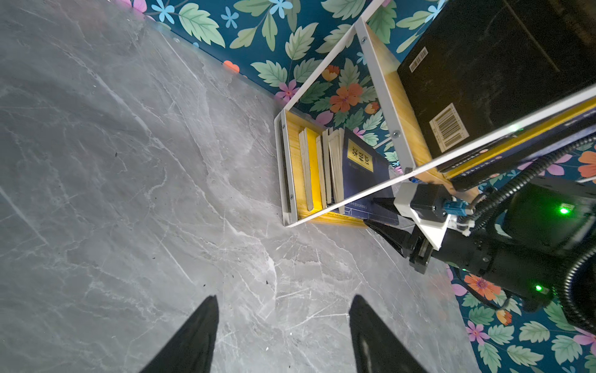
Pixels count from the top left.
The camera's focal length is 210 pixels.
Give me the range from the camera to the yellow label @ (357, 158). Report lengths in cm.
about 35.4cm
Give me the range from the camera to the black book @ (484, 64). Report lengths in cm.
about 18.8cm
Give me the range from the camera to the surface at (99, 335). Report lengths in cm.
about 17.6cm
